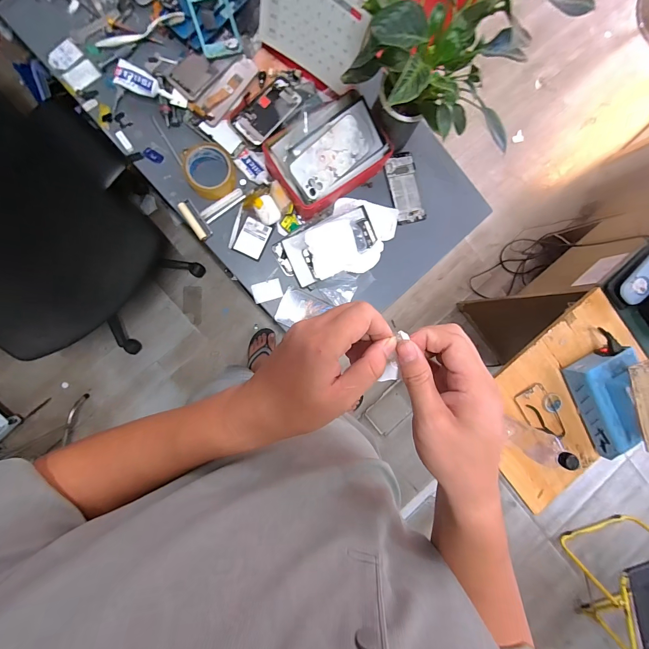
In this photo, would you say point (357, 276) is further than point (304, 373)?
Yes

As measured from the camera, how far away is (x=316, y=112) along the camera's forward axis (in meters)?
0.63

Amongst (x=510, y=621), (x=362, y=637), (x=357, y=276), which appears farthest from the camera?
(x=357, y=276)

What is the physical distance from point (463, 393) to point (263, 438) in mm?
161

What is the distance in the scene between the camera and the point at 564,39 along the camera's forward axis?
62.91 inches

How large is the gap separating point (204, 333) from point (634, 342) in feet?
4.52

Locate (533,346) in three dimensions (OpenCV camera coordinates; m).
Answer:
(0.500, 0.052, 0.795)

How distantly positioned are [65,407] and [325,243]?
127.9cm

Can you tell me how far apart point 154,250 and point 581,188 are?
6.413 ft

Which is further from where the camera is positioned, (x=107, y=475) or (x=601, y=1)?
(x=601, y=1)

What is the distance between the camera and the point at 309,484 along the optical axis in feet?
0.90

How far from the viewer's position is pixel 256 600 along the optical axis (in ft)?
0.59

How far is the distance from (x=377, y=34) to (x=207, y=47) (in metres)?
0.42

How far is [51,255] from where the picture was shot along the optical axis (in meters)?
0.95

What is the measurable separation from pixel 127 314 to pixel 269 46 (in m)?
1.06

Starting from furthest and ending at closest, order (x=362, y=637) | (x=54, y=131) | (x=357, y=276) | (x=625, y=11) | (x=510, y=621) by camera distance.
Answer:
(x=625, y=11)
(x=54, y=131)
(x=357, y=276)
(x=510, y=621)
(x=362, y=637)

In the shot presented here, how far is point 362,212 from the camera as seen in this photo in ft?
2.31

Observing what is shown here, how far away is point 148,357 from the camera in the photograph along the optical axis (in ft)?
4.42

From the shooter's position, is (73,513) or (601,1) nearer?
(73,513)

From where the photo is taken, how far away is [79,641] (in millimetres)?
144

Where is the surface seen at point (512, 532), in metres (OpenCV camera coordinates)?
(0.867, 0.960, 1.530)

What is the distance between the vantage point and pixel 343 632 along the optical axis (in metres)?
0.18

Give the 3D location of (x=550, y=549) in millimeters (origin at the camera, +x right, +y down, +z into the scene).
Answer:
(1068, 1063, 1570)
